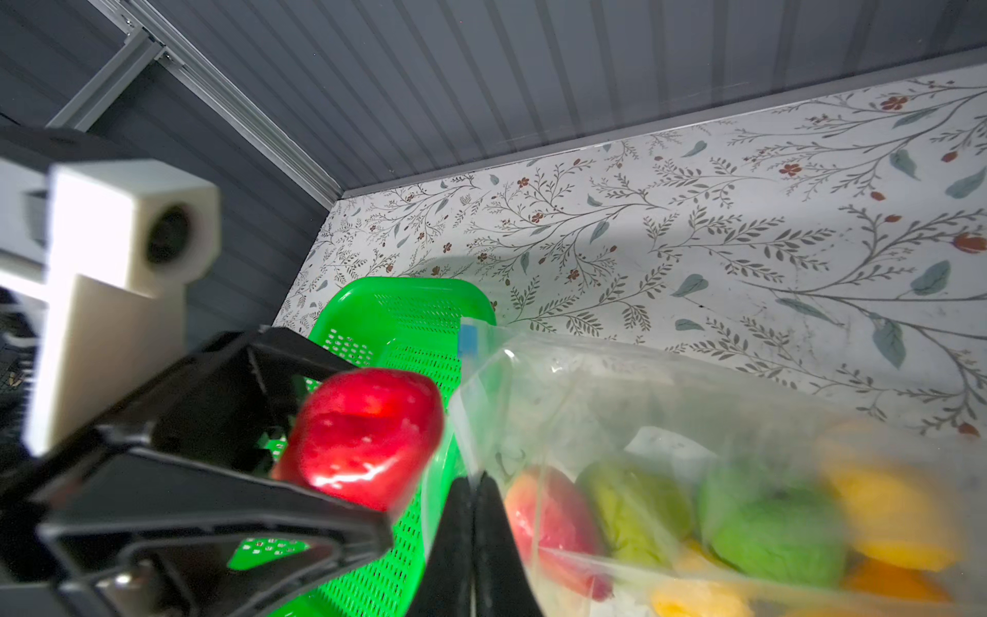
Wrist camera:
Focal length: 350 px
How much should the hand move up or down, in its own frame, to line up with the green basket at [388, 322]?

Down: 153 millimeters.

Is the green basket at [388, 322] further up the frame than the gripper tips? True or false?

True.

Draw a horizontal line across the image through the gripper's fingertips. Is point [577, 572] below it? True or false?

True.

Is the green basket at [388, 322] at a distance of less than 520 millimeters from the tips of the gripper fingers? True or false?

True.

